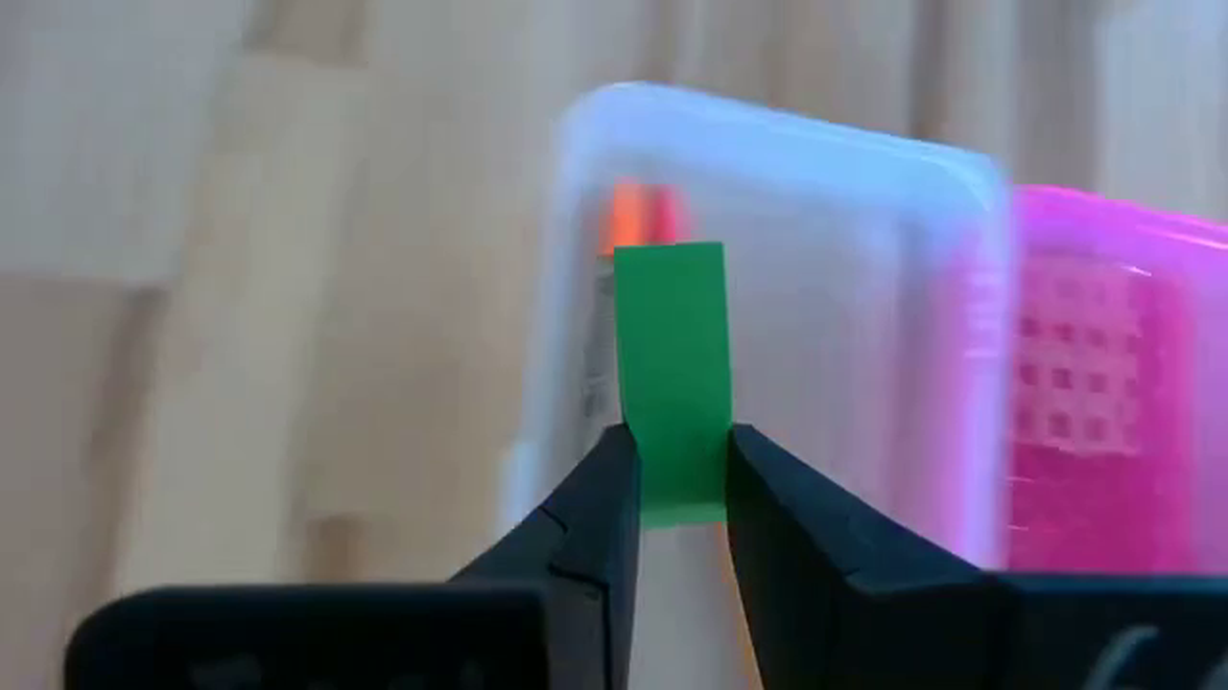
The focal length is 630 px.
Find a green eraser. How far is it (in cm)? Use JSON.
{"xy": [670, 374], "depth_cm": 10.0}
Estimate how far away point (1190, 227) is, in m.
0.230
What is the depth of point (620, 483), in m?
0.082
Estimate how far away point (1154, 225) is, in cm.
22.7
